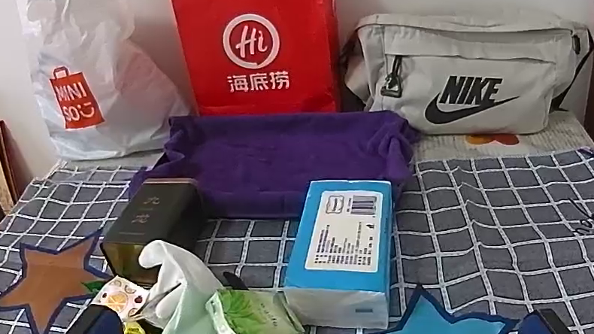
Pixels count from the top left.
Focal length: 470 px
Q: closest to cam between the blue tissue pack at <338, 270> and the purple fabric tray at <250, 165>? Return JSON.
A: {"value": "blue tissue pack"}
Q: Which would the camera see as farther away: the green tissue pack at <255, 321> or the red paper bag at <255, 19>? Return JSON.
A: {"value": "red paper bag"}
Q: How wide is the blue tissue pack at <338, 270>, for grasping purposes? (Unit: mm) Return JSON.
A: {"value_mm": 90}
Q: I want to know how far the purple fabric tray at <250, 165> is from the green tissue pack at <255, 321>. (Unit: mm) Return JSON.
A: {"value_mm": 322}
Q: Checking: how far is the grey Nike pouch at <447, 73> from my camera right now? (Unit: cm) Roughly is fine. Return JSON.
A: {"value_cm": 64}
